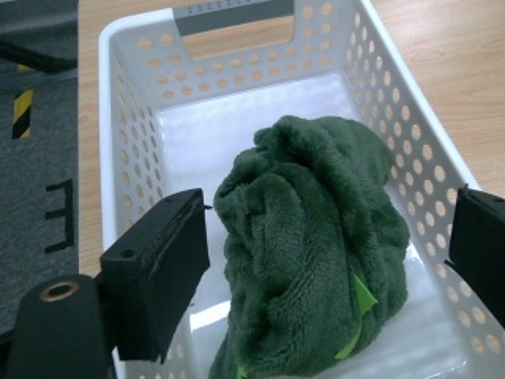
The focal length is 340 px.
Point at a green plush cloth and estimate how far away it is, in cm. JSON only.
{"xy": [313, 221], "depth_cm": 13.6}
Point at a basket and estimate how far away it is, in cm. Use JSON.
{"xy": [188, 106], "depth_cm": 27.5}
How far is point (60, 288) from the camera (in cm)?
6.3
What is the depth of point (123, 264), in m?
0.06
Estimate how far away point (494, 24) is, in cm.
32.2
